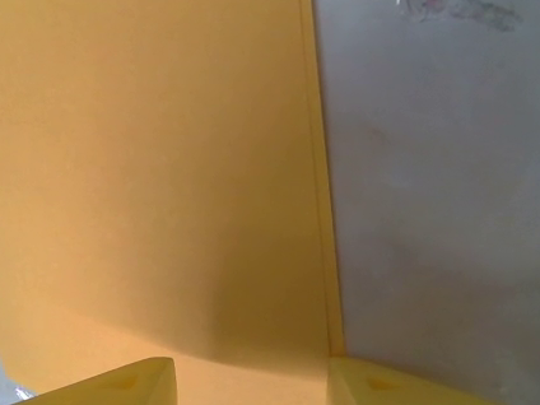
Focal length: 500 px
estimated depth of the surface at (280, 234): 8.4 cm
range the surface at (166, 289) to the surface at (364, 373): 4.1 cm
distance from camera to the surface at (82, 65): 8.5 cm
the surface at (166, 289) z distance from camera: 10.0 cm
